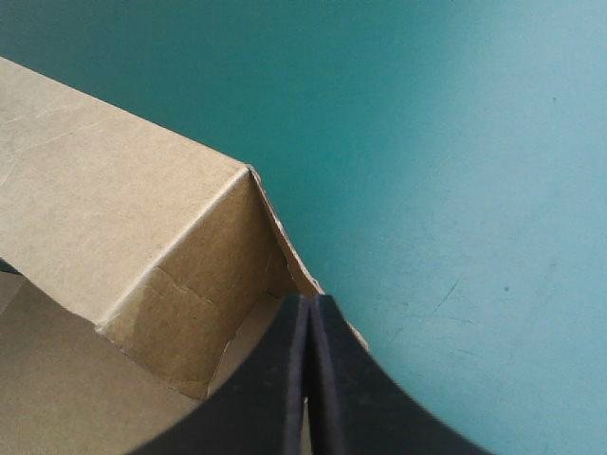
> closer to camera: the point at (473, 102) or the point at (156, 47)?
The point at (473, 102)
> the camera and the point at (406, 77) more than 30 inches apart? Reply YES or NO.
NO
> ok so the point at (277, 321) and the point at (313, 205), which one is further away from the camera in this shot
The point at (313, 205)
> Let me know the depth of the point at (49, 385). (Unit: inches)
About 16.3 inches
> Looking at this photo, what's the depth of the point at (411, 228)? (Unit: inches)
About 15.2 inches
> Q: distance between the point at (406, 77) and the point at (49, 385)? (Unit: inches)
About 16.8 inches
> The point at (277, 321) to the point at (411, 228), how far? (Unit: inches)
About 11.8 inches
